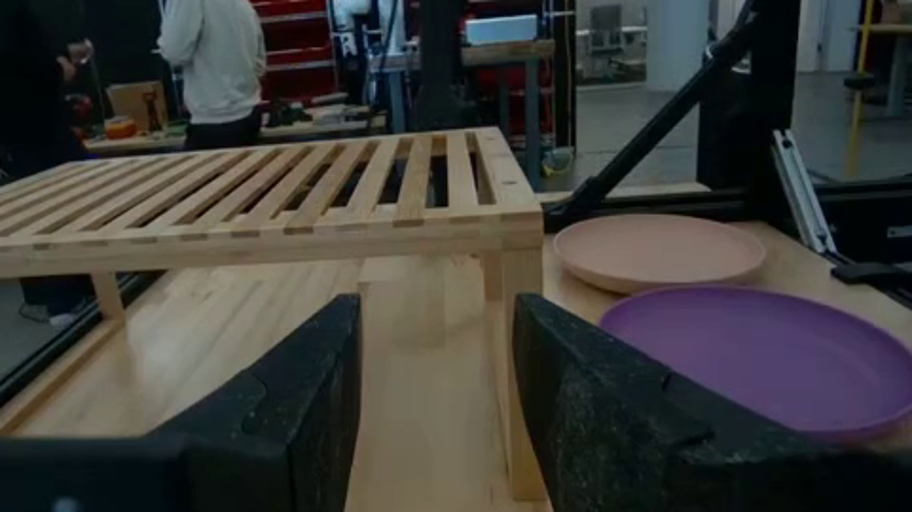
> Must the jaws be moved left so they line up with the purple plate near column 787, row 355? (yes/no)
No.
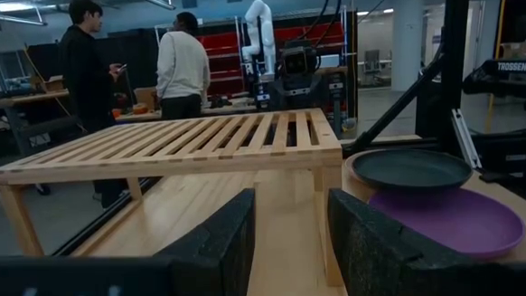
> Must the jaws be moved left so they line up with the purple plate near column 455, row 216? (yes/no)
No.
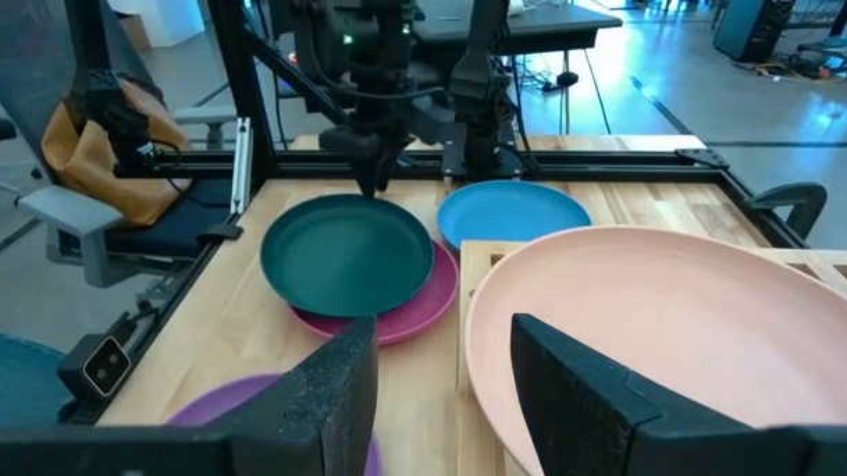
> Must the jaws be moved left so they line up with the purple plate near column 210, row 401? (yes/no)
Yes.
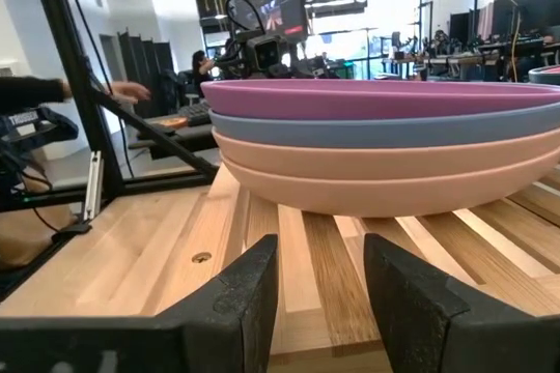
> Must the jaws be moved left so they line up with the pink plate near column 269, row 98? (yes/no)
Yes.
